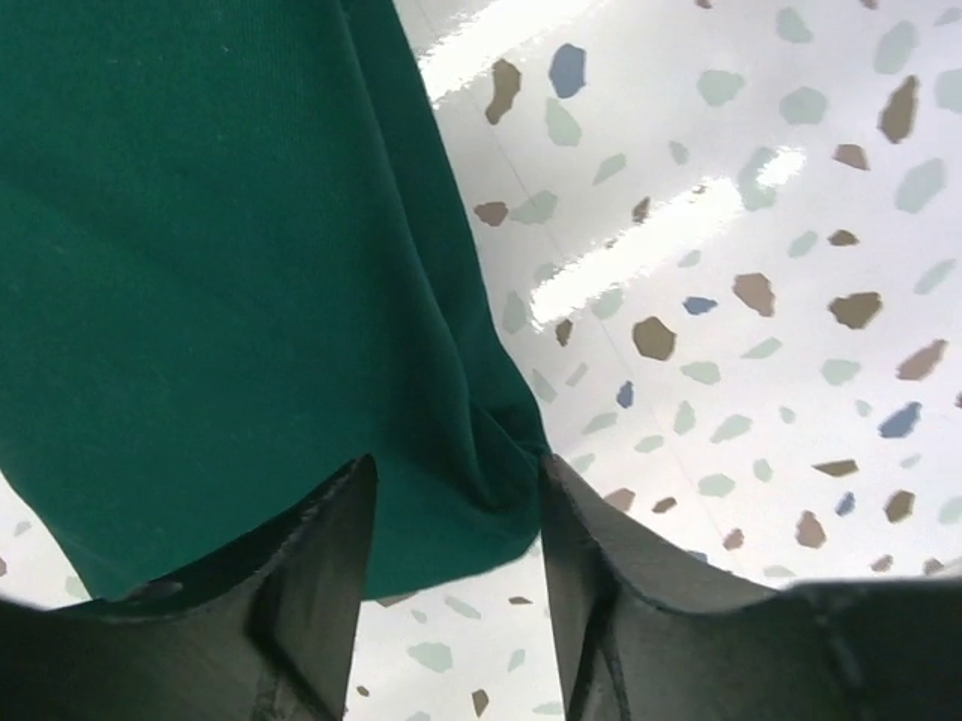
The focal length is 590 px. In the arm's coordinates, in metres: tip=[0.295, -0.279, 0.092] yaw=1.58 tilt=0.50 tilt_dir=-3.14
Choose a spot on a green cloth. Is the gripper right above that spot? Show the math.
Green cloth: pixel (245, 308)
Going straight down, the gripper lands at: (462, 395)
Gap right in the picture ≈ -0.067 m
Gap up in the picture ≈ 0.028 m
Picture right, in the arm's axes = (cos(yaw), sin(yaw)) = (cos(1.58), sin(1.58)) = (-0.009, 1.000)
Picture up, in the arm's axes = (-sin(yaw), cos(yaw)) = (-1.000, -0.009)
Move = gap right * picture right + gap up * picture up = -0.067 * (-0.009, 1.000) + 0.028 * (-1.000, -0.009) = (-0.027, -0.067) m
New position = tip + move = (0.295, -0.279) + (-0.027, -0.067) = (0.268, -0.346) m
Distance to move = sqrt((-0.027)^2 + (-0.067)^2) = 0.072 m
Lined up (within 0.02 m)? 0.072 >= 0.02, so no
